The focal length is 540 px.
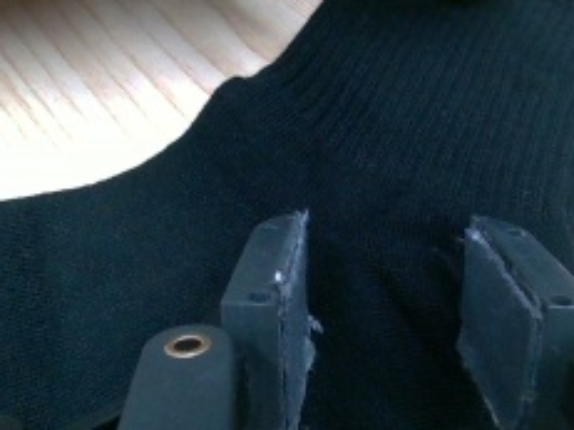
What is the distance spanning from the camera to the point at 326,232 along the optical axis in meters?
0.11

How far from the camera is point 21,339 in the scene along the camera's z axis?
3.93 inches

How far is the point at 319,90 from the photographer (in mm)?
135

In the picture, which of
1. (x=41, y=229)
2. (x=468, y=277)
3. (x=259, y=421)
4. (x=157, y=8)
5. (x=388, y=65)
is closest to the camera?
(x=259, y=421)

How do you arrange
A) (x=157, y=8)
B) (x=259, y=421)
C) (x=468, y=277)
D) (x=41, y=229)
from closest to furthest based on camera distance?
(x=259, y=421) < (x=468, y=277) < (x=41, y=229) < (x=157, y=8)

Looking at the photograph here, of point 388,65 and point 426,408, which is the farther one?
point 388,65

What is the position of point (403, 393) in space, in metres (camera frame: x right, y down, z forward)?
(0.020, 0.031, 0.090)

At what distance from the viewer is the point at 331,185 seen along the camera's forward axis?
11.5 centimetres

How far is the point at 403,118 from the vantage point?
127mm

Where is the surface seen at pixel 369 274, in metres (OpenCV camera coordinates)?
(0.016, 0.011, 0.101)

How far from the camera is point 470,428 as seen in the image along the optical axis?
8.6cm

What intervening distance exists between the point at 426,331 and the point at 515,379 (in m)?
0.03

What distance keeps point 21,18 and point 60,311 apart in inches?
4.08

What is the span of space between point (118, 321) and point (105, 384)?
0.01 meters

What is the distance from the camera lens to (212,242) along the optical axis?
10.8cm

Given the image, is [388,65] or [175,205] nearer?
[175,205]

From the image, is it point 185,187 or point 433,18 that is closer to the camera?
point 185,187

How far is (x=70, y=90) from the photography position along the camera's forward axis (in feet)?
0.49

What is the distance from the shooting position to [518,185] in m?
0.11

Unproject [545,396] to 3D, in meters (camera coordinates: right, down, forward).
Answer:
(0.034, 0.024, 0.066)

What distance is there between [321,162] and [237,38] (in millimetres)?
58
